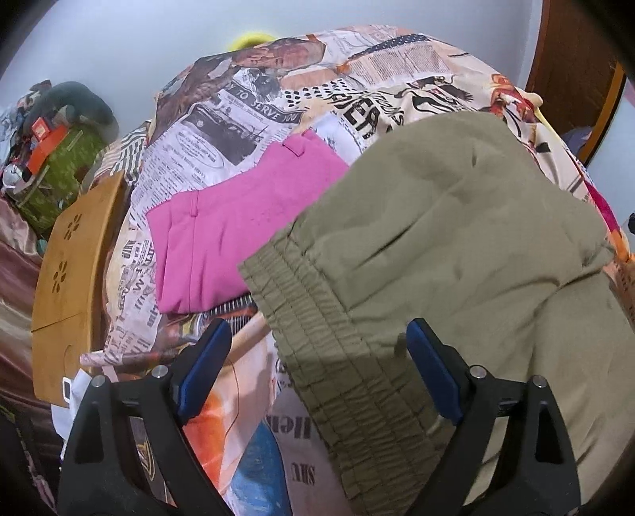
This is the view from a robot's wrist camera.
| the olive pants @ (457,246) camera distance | 14 cm |
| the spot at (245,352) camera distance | 19 cm |
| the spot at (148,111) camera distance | 86 cm |
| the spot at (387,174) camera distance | 18 cm |
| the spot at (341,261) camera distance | 16 cm |
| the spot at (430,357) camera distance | 8 cm |
